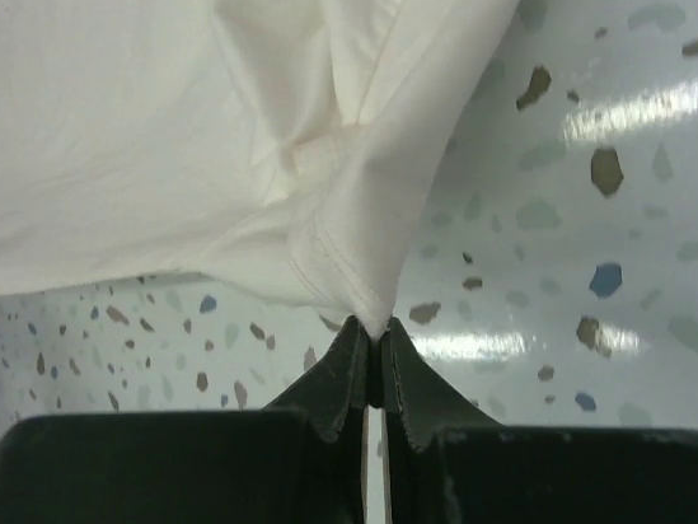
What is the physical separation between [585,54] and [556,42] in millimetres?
13

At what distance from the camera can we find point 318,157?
26.3cm

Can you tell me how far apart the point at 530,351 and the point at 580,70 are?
0.125 meters

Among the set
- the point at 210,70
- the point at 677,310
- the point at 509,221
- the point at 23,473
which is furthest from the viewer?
the point at 210,70

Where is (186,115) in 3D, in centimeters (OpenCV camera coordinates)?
(-10.5, -9.5, 33.1)

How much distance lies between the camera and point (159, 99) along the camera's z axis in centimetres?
34.5

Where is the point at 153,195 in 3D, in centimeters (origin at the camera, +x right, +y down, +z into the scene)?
(-13.4, -4.6, 35.2)

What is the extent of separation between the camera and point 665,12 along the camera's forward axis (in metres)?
0.181

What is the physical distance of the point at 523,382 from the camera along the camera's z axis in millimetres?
233

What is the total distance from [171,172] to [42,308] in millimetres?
252

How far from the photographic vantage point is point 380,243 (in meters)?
0.153

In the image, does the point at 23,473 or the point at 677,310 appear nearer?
the point at 23,473

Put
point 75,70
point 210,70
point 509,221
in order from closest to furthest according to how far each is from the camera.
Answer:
point 509,221
point 210,70
point 75,70

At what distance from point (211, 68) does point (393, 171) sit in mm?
196

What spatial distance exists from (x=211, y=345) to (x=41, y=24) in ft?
0.970

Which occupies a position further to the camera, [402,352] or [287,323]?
[287,323]

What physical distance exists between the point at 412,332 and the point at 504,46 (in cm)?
14.5

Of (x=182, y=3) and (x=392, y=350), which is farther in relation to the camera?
(x=182, y=3)

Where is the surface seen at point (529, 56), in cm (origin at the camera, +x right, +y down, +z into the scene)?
(7.8, -8.8, 21.1)

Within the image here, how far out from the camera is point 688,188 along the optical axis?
0.605 feet

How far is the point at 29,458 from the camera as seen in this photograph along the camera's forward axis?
3.3 centimetres

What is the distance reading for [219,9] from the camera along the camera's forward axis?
28.3 centimetres

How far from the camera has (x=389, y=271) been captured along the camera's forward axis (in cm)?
15.1
